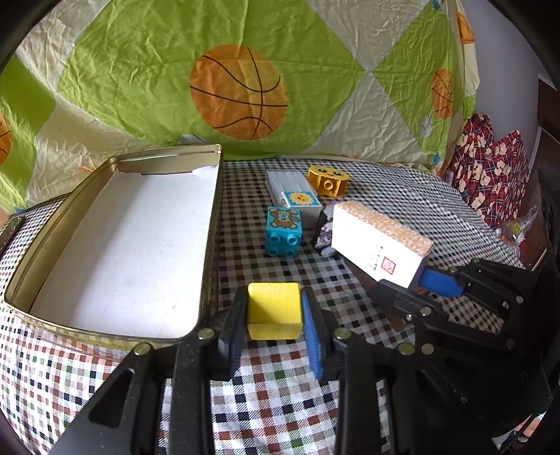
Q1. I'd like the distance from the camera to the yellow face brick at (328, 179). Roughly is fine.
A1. 29 centimeters

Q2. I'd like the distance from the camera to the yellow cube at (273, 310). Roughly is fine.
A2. 11 centimeters

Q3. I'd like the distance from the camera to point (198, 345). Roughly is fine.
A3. 7 centimeters

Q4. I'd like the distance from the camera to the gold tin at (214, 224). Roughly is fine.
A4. 15 centimeters

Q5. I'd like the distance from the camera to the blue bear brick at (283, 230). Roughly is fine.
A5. 18 centimeters

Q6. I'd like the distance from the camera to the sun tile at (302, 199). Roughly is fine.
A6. 23 centimeters

